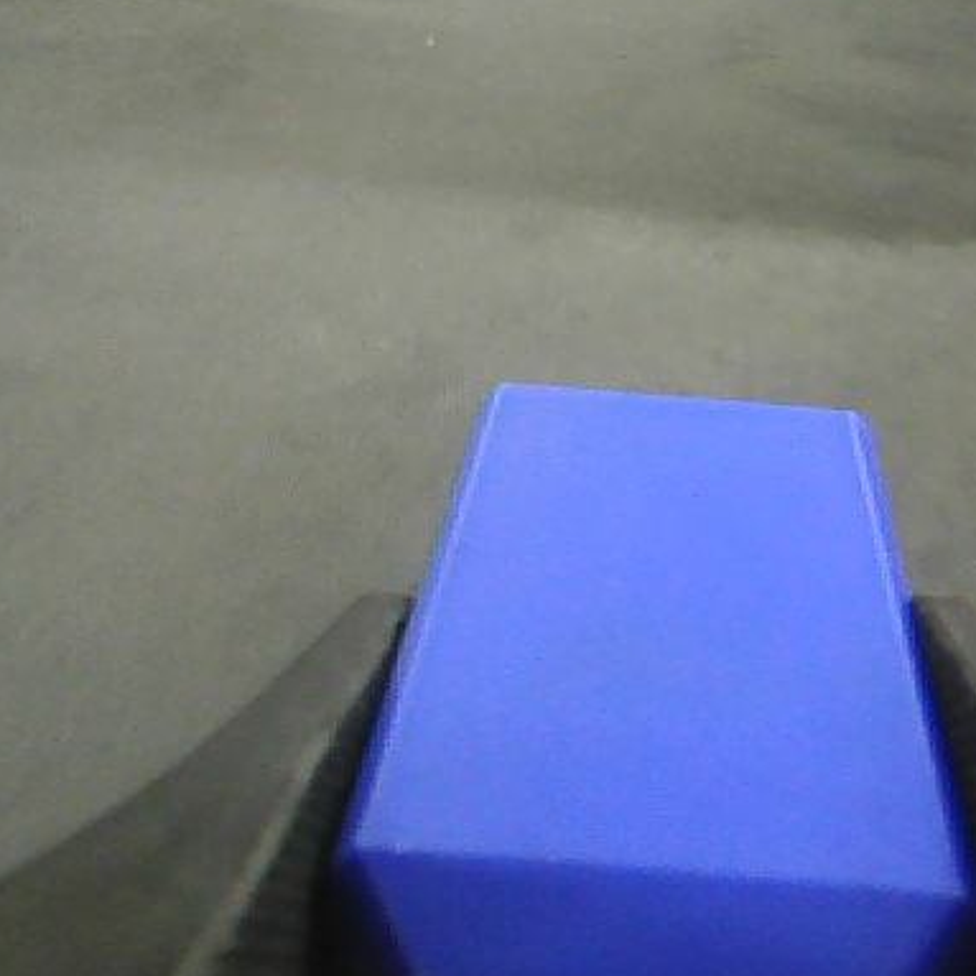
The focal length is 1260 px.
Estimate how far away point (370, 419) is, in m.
0.558
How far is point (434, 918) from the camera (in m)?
0.091
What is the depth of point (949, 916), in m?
0.089
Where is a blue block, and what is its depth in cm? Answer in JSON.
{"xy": [653, 786], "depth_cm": 9.5}
